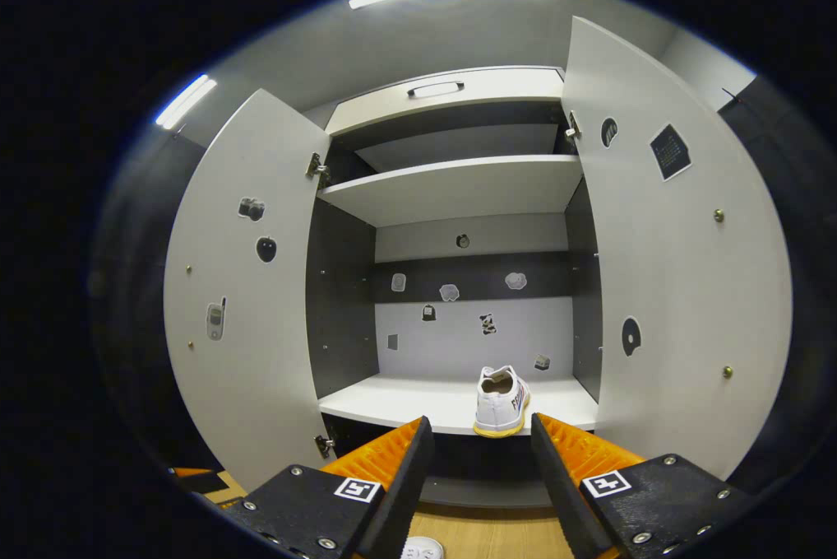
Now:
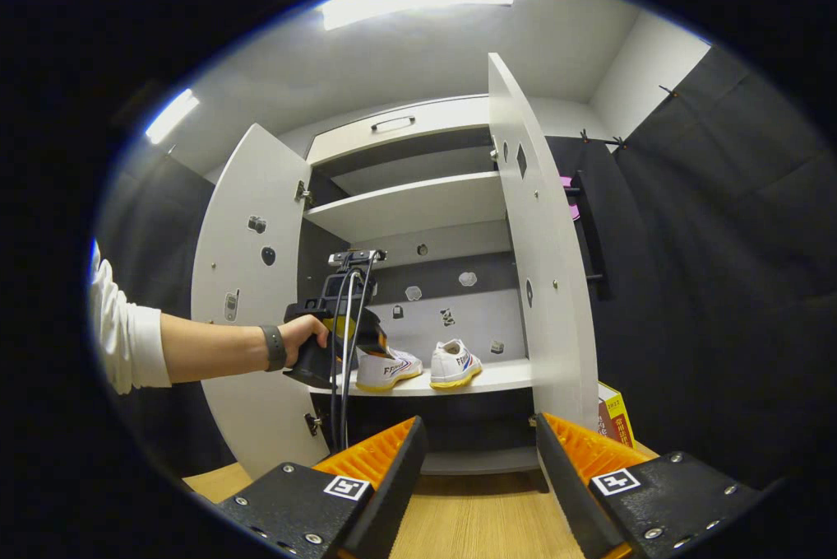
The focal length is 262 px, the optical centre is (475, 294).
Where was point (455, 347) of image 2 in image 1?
[506, 379]
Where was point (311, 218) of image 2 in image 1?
[326, 198]
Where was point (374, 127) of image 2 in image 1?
[411, 92]
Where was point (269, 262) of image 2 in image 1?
[267, 257]
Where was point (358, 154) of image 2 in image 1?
[390, 123]
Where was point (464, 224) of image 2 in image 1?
[515, 214]
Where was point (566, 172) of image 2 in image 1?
hidden
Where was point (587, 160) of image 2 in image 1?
hidden
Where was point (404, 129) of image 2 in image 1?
[450, 95]
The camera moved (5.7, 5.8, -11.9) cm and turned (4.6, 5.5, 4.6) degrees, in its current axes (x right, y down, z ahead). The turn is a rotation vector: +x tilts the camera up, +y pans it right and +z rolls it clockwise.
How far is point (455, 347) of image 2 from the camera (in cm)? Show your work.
Match in image 1: (506, 379)
Lens distortion: too large to triangulate
Depth by eye ≈ 49.4 cm
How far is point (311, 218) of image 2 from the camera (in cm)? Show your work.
Match in image 1: (326, 198)
Lens distortion: too large to triangulate
Depth by eye ≈ 53.7 cm
